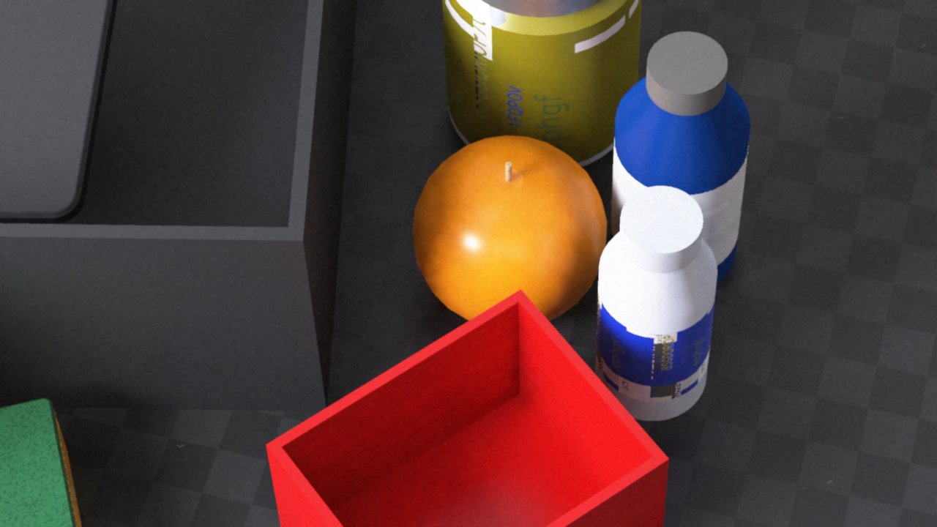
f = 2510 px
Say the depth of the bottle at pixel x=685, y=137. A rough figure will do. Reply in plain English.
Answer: It's about 94 centimeters away.
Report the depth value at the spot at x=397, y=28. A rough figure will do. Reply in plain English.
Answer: About 110 centimeters.
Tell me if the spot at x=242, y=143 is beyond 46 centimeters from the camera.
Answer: yes
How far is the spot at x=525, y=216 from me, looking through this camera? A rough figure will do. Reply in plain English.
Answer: The camera is 96 centimeters from the spot at x=525, y=216.
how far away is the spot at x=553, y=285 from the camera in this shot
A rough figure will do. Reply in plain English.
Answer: Around 97 centimeters.
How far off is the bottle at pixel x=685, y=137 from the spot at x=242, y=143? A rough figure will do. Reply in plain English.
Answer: Best guess: 22 centimeters.
